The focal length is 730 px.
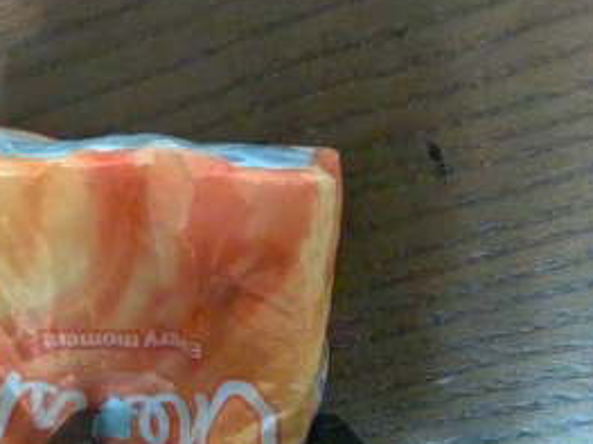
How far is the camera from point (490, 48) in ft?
0.342

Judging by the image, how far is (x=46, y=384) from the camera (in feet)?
0.284

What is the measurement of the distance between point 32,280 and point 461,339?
0.061 meters

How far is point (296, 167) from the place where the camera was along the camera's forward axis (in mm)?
86

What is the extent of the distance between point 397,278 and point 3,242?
55 mm

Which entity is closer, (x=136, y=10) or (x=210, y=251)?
(x=210, y=251)

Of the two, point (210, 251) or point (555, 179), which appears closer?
point (210, 251)

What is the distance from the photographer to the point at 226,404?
0.087 m

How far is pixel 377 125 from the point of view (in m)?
0.106

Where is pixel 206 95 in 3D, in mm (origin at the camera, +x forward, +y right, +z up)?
(106, -13, 19)

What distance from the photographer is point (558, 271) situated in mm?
108

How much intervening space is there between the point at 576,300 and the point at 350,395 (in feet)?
0.112

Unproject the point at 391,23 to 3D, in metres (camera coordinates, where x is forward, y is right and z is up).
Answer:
(0.104, 0.013, 0.028)

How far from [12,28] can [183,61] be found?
2.7 cm

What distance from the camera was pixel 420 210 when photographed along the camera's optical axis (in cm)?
10.7

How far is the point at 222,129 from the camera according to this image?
107 millimetres

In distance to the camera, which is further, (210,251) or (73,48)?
(73,48)

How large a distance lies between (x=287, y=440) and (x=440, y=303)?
33mm

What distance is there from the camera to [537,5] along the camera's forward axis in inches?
4.07

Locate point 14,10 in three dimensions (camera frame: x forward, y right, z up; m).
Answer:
(0.106, -0.043, 0.032)
